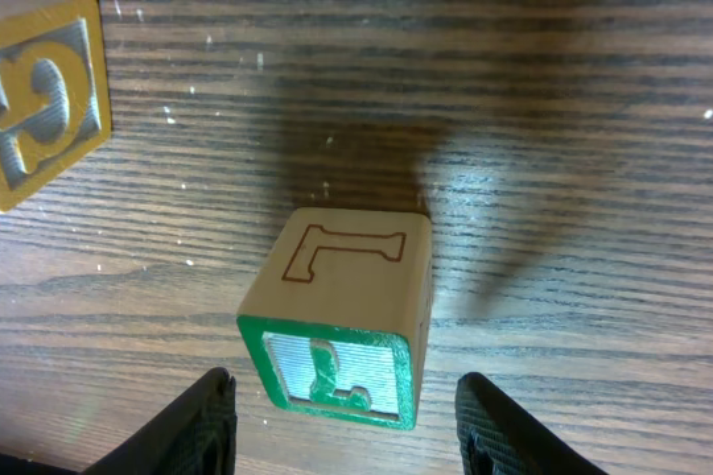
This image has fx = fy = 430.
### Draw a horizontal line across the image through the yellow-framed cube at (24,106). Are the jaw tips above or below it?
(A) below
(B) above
(A)

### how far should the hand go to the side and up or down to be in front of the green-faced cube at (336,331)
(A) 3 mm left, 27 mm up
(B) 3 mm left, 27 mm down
(A)

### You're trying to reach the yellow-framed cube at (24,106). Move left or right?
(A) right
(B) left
(B)

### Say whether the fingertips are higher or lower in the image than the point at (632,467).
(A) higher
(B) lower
(A)

